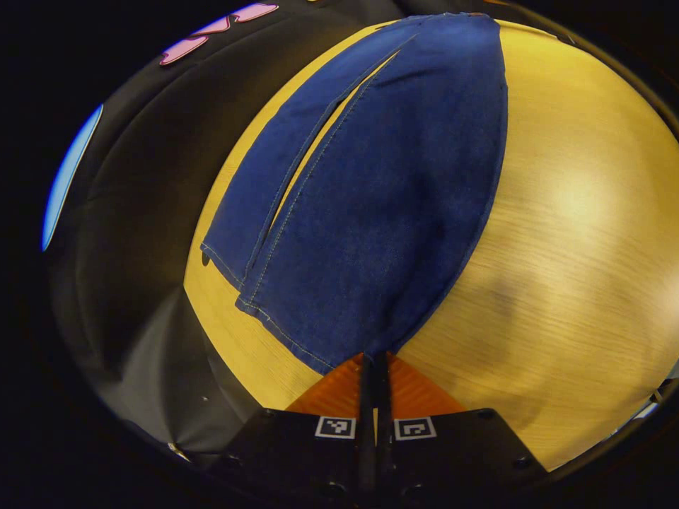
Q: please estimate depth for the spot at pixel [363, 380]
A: ~10.2 cm.
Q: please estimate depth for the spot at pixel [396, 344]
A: ~13.4 cm.
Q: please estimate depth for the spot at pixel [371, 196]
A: ~16.6 cm.
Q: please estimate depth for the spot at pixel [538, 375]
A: ~7.2 cm.
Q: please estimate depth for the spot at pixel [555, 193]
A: ~8.4 cm.
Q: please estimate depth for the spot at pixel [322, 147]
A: ~21.9 cm.
